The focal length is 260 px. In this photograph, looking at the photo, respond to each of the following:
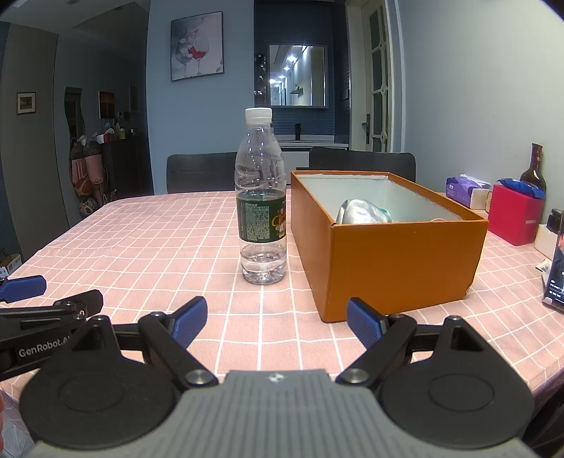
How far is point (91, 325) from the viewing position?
2.79 inches

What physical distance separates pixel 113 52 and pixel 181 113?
2.315m

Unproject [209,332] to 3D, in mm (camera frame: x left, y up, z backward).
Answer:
(77, -104, -272)

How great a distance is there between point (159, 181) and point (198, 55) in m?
1.143

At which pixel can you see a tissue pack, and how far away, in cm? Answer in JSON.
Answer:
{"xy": [465, 189], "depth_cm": 69.7}

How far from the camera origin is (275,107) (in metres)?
2.444

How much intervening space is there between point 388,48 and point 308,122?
1.442m

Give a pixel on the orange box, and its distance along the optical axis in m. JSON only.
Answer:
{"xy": [398, 261], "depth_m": 0.257}

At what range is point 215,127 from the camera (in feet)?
6.467

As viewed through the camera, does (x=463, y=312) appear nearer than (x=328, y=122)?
Yes

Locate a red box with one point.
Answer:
(515, 218)

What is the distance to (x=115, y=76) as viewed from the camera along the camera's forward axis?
272.9 centimetres

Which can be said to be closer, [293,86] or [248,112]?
[248,112]

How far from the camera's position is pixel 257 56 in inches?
74.59

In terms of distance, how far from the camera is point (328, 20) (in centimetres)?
205.6

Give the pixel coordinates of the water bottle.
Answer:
[262,211]

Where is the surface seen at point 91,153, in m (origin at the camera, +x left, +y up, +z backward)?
(2.184, 0.986, -2.397)

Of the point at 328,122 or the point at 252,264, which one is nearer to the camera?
the point at 252,264

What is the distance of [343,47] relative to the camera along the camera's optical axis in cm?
194.0

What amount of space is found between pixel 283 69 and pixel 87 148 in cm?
237.4

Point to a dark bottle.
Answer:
(534, 169)

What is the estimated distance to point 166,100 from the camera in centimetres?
184.3
